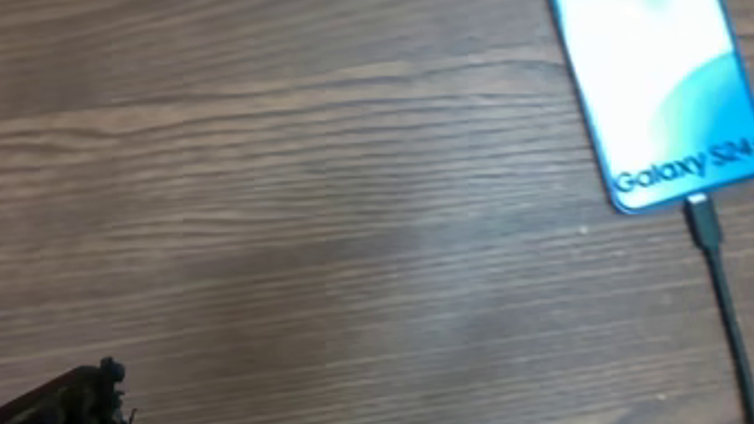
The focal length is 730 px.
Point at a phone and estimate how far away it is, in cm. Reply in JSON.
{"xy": [659, 72], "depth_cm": 32.3}
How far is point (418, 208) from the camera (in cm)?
31.5
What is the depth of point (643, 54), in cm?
32.3
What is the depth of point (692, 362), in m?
0.319
